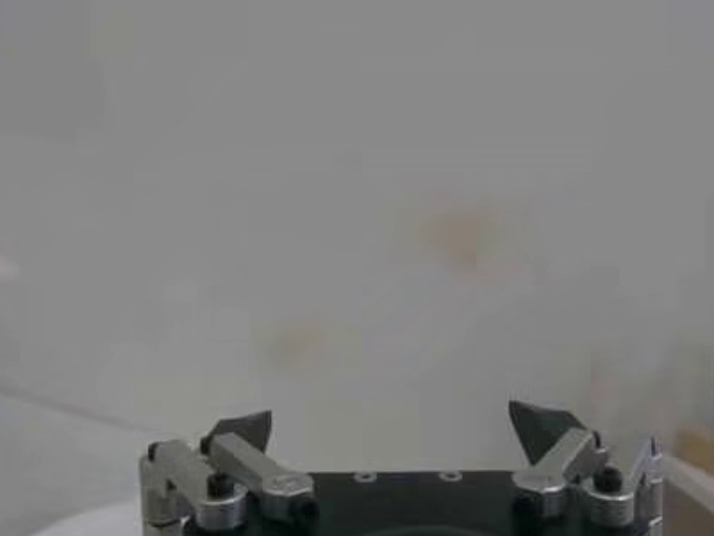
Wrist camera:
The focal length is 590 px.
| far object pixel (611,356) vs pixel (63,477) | pixel (611,356) |
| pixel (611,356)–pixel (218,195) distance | 0.503 m |
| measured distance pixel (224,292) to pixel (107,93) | 0.253 m |
